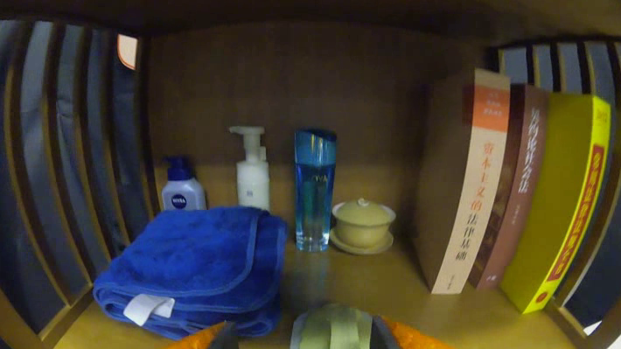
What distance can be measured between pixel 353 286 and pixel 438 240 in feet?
0.393

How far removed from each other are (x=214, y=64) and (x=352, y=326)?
0.424 meters

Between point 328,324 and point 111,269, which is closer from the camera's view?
point 328,324

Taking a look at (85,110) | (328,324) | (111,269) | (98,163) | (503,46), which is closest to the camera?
(328,324)

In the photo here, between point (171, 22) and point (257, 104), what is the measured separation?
0.208 m

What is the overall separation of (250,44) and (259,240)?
324 mm

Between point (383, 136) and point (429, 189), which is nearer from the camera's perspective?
point (429, 189)

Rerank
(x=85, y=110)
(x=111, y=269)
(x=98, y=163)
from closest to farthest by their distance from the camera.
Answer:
(x=111, y=269) < (x=85, y=110) < (x=98, y=163)

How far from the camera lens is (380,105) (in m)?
0.411

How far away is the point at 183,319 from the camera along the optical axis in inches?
7.74

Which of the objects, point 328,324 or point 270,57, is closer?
point 328,324

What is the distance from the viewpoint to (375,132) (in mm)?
422

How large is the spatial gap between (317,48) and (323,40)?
0.018m

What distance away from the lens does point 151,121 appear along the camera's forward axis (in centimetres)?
41.1

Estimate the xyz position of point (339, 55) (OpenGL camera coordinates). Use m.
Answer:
(0.044, 0.205, -0.391)

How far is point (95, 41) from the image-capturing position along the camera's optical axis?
0.244 meters

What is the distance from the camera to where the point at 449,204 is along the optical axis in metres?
0.290

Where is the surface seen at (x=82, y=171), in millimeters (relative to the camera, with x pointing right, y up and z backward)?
(-264, 16, -257)

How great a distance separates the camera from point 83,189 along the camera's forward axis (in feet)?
0.853

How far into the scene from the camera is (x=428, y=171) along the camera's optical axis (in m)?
0.385

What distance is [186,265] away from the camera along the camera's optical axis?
9.33 inches

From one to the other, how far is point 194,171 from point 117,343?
315mm

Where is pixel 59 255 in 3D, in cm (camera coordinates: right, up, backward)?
(-26.7, -8.5, -20.2)
